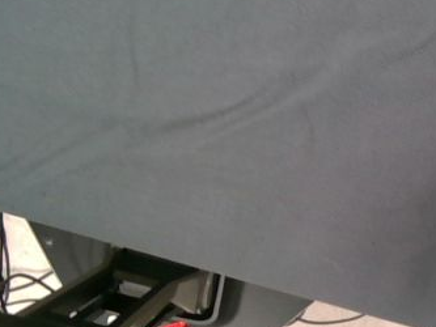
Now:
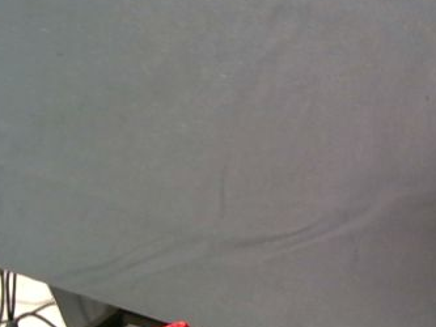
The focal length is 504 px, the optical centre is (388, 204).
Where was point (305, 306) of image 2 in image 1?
[256, 207]
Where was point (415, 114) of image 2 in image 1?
out of view
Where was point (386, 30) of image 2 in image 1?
out of view
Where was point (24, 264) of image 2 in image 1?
out of view
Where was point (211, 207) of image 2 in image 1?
[122, 79]
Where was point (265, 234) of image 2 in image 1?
[194, 113]
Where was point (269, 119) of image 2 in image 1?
out of view
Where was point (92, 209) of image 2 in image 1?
out of view
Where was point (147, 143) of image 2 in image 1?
out of view
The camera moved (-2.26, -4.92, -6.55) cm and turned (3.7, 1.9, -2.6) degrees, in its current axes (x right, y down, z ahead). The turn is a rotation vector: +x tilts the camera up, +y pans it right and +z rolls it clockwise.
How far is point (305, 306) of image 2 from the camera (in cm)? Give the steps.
In image 1: (256, 207)
Lens distortion: small
Without the rotation = (256, 207) rotated by (-3.7, -1.9, 2.6) degrees = (237, 233)
Disparity in y = 233 - 306 = -73 px
Pixels from centre = 233 - 204 = 29 px
Depth = (focal length * move down - pixels from centre * move ahead) / disparity = (504 * (-4.92) - 29 * (-6.55)) / (-73) = (-2479.68 - (-189.95)) / (-73) = -2289.73 / (-73) = 31.4 cm
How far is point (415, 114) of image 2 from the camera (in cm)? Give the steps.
In image 1: out of view, so can't triangulate
Depth by eye ~ 26.9 cm
